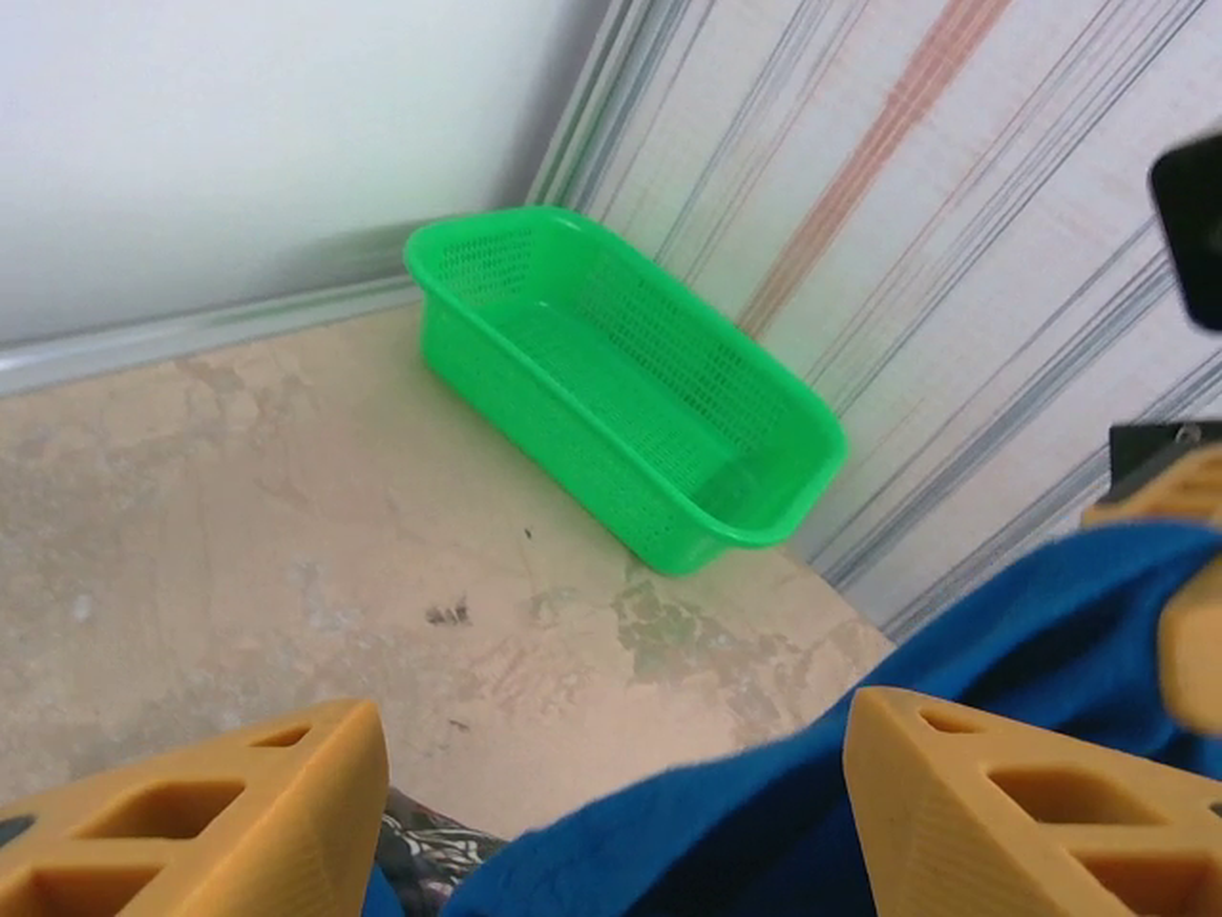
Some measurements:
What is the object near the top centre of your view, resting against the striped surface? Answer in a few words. A green plastic basket
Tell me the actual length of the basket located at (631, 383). 37 centimetres.
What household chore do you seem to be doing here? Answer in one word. Laundry
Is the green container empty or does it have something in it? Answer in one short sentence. The green container is empty.
